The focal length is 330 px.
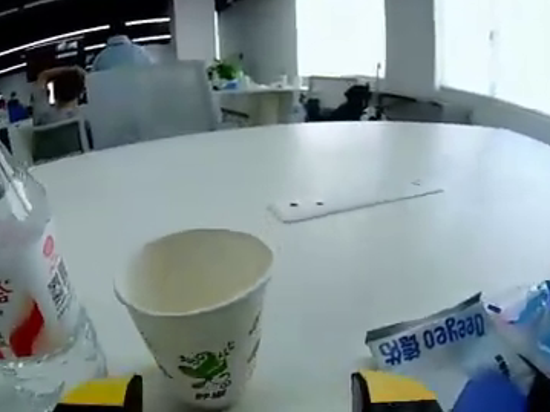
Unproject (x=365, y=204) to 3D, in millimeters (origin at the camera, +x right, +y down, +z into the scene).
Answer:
(118, -4, 414)

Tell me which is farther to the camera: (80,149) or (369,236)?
(80,149)

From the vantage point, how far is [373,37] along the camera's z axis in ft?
10.003

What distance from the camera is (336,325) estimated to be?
21.5 cm

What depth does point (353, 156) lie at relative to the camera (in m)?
0.636

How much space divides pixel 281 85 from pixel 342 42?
964 mm

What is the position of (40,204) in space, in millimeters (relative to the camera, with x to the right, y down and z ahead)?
(-97, -3, 110)

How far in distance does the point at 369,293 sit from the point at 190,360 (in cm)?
16.8

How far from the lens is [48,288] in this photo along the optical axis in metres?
0.104

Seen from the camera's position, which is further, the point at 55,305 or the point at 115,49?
the point at 115,49

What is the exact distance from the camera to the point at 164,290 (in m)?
0.156

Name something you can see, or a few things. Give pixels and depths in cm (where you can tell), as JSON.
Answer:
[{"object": "smooth white table", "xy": [359, 262], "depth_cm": 29.0}, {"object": "paper cup", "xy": [199, 313], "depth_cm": 11.4}, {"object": "clear plastic water bottle", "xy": [3, 265]}]

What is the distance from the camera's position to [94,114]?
3.088 ft

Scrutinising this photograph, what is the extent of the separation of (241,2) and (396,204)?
632.4 centimetres

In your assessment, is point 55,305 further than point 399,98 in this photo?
No

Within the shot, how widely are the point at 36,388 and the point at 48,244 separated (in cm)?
7.4

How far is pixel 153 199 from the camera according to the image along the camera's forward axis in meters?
0.429

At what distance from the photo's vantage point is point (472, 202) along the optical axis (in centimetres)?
43.7
